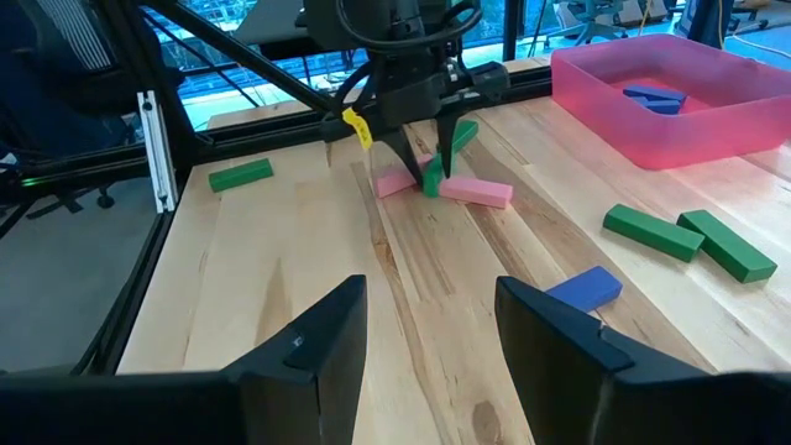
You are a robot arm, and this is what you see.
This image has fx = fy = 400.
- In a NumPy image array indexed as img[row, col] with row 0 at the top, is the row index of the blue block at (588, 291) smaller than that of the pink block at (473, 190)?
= no
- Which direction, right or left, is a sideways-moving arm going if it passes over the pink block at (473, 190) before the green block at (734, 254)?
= right
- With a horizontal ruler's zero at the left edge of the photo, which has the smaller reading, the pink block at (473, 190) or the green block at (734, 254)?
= the pink block
